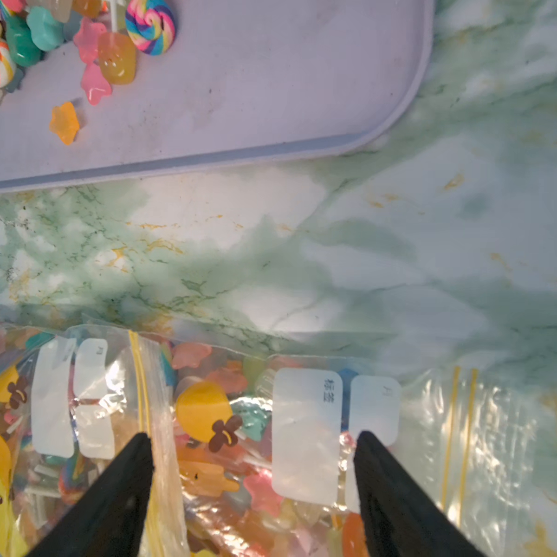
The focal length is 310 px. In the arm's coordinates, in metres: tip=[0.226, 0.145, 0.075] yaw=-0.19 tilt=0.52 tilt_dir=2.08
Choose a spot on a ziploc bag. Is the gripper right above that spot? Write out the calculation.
Ziploc bag: at (272, 418)
Going straight down, the gripper lands at: (280, 391)
Error right in the image ≈ -0.004 m
Error up in the image ≈ -0.012 m
Image right, in the arm's axes = (cos(yaw), sin(yaw)) = (cos(-0.19), sin(-0.19)) = (0.982, -0.189)
Image up, in the arm's axes = (-sin(yaw), cos(yaw)) = (0.189, 0.982)
Move = error right * image right + error up * image up = -0.004 * (0.982, -0.189) + (-0.012) * (0.189, 0.982) = (-0.006, -0.011) m
New position = tip + move = (0.226, 0.145) + (-0.006, -0.011) = (0.220, 0.134) m
Distance to move = sqrt((-0.006)^2 + (-0.011)^2) = 0.013 m
Lined up (within 0.02 m)? 0.013 < 0.02, so yes
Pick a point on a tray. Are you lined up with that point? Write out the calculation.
Tray: at (281, 80)
Going straight down, the gripper lands at: (280, 391)
Error right in the image ≈ -0.006 m
Error up in the image ≈ 0.130 m
Image right, in the arm's axes = (cos(yaw), sin(yaw)) = (cos(-0.19), sin(-0.19)) = (0.982, -0.189)
Image up, in the arm's axes = (-sin(yaw), cos(yaw)) = (0.189, 0.982)
Move = error right * image right + error up * image up = -0.006 * (0.982, -0.189) + 0.130 * (0.189, 0.982) = (0.019, 0.129) m
New position = tip + move = (0.226, 0.145) + (0.019, 0.129) = (0.245, 0.274) m
Distance to move = sqrt(0.019^2 + 0.129^2) = 0.130 m
Lined up (within 0.02 m)? 0.130 >= 0.02, so no
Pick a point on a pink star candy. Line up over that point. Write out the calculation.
Pink star candy: at (266, 500)
Going straight down, the gripper lands at: (280, 391)
Error right in the image ≈ -0.009 m
Error up in the image ≈ -0.055 m
Image right, in the arm's axes = (cos(yaw), sin(yaw)) = (cos(-0.19), sin(-0.19)) = (0.982, -0.189)
Image up, in the arm's axes = (-sin(yaw), cos(yaw)) = (0.189, 0.982)
Move = error right * image right + error up * image up = -0.009 * (0.982, -0.189) + (-0.055) * (0.189, 0.982) = (-0.019, -0.052) m
New position = tip + move = (0.226, 0.145) + (-0.019, -0.052) = (0.207, 0.093) m
Distance to move = sqrt((-0.019)^2 + (-0.052)^2) = 0.055 m
Lined up before the move (within 0.02 m)? 0.055 >= 0.02, so no
